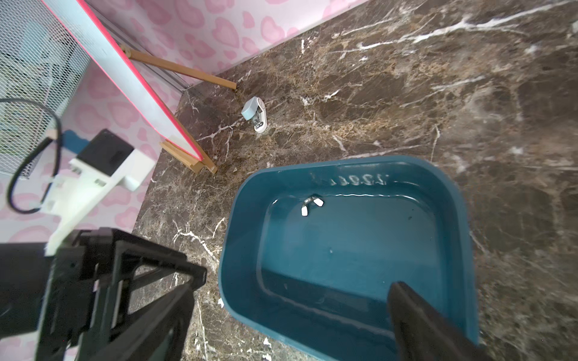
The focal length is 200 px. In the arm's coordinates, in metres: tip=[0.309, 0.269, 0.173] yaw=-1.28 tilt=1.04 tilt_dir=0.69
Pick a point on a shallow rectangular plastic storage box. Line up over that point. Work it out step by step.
Shallow rectangular plastic storage box: at (308, 272)
Where the gripper would land: (369, 292)
Gap right in the picture: about -0.071 m
Gap up in the picture: about 0.019 m
Picture right, in the arm's axes = (cos(yaw), sin(yaw)) = (cos(-1.28), sin(-1.28)) = (0.287, -0.958)
Picture up, in the arm's axes = (-sin(yaw), cos(yaw)) = (0.958, 0.287)
Move = gap right * picture right + gap up * picture up = -0.071 * (0.287, -0.958) + 0.019 * (0.958, 0.287) = (-0.002, 0.073) m
Target = tip + move = (0.309, 0.269) + (-0.002, 0.073) = (0.307, 0.342) m
Length of the move = sqrt((-0.002)^2 + 0.073^2) = 0.073 m
Already lined up (within 0.02 m)? 0.073 >= 0.02, so no
